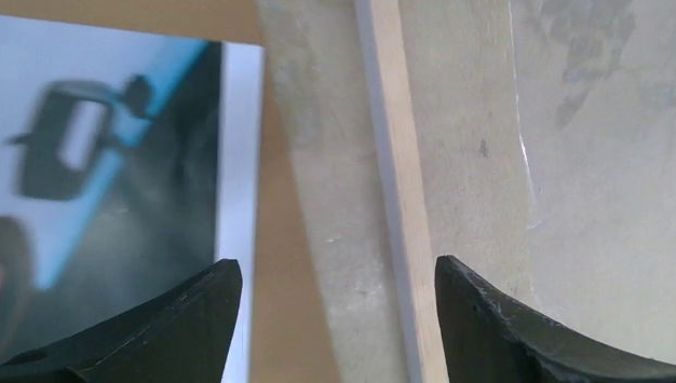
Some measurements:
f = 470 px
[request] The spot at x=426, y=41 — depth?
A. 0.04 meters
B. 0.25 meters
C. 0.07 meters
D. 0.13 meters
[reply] B.
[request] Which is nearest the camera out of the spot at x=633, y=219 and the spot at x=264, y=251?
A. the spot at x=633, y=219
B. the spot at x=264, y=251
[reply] B.
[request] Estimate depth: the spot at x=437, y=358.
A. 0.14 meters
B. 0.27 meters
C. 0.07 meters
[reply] B.
